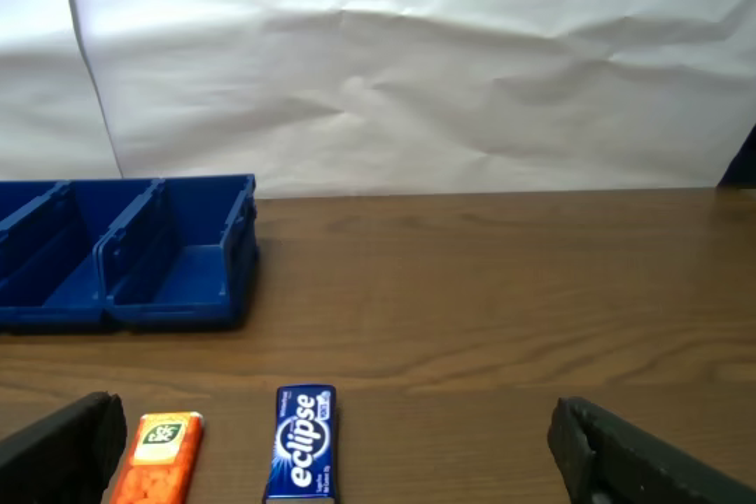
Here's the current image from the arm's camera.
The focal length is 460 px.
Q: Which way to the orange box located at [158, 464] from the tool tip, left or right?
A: Left.
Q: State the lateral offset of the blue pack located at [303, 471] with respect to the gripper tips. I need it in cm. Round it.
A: 2 centimetres left.
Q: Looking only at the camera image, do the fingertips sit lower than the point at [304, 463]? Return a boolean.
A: False.
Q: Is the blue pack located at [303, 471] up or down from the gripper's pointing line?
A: Down.
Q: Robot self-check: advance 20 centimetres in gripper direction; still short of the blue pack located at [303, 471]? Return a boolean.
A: False
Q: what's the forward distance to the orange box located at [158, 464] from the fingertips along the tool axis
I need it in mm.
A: 96 millimetres.
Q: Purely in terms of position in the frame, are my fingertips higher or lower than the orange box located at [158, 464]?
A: Higher.
